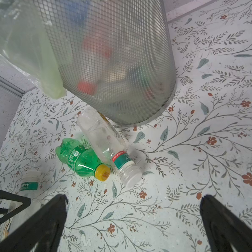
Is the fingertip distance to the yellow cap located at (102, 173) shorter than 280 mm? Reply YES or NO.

YES.

